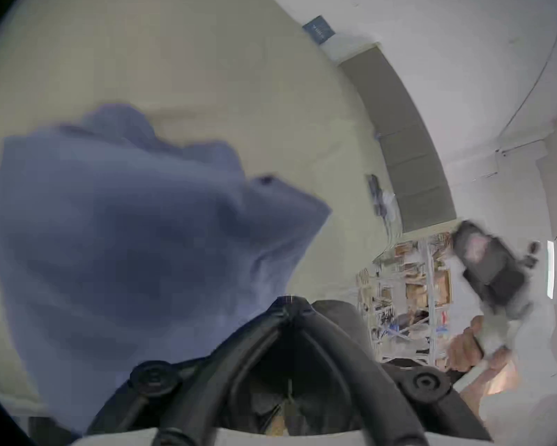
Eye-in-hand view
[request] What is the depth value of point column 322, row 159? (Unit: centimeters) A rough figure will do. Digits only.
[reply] 36
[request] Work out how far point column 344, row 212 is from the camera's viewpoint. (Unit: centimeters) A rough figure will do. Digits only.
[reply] 40
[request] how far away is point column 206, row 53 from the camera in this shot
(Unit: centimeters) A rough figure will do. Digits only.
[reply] 17
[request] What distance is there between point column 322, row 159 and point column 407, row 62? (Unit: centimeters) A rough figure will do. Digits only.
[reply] 156
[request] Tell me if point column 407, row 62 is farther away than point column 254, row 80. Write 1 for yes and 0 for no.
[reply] 1
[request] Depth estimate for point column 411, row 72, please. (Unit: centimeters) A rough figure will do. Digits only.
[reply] 105
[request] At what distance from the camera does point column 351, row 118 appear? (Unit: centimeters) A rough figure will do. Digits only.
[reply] 62
